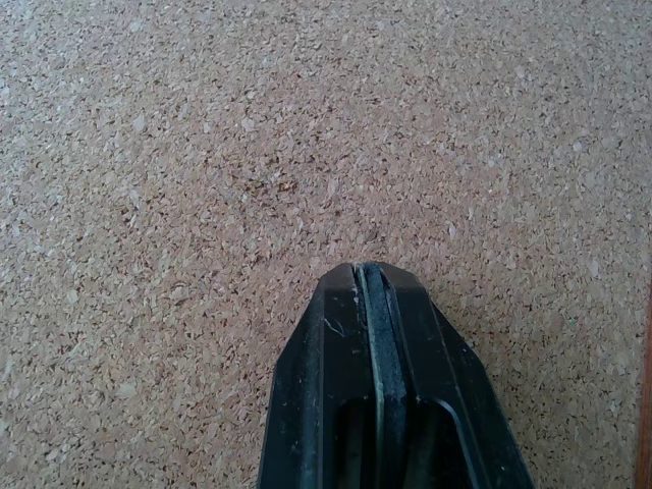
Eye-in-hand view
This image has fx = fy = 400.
Q1. What depth does the camera see the point at (529, 222) at? Use millimetres. Just the number.
A1. 112

Q2. does the point at (36, 354) sit further than 200mm away from the lens
A2. no

Q3. Checking: how far is the point at (532, 256) from my camera right now? Use millimetres. Just the number.
A3. 110

Q4. Find the distance between the point at (83, 272) and the camera. Use millimetres. Just the number.
A4. 107

